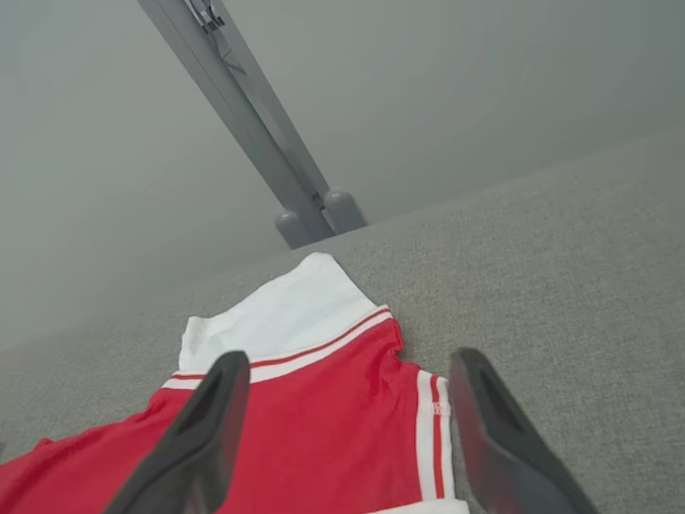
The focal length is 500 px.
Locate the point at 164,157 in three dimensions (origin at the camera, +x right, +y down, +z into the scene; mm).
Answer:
(-222, -122, 646)

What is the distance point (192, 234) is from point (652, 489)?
66.0 centimetres

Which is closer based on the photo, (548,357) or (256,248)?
(548,357)

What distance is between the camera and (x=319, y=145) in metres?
0.63

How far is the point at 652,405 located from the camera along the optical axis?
7.57 inches

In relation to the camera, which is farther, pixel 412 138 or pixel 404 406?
pixel 412 138

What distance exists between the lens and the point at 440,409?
22.1cm

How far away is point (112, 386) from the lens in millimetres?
364

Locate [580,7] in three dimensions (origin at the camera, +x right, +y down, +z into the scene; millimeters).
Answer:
(221, -230, 490)

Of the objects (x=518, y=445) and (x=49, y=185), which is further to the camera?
(x=49, y=185)

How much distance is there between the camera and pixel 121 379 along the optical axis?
0.37 metres

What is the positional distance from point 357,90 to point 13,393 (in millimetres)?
455

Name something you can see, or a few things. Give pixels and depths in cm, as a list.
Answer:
- garment (324, 423): 24.3 cm

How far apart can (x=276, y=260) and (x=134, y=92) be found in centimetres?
31.8

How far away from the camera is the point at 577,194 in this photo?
1.018 feet

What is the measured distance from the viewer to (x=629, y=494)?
0.565ft

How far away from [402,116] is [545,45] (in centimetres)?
15.8

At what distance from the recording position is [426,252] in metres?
0.33
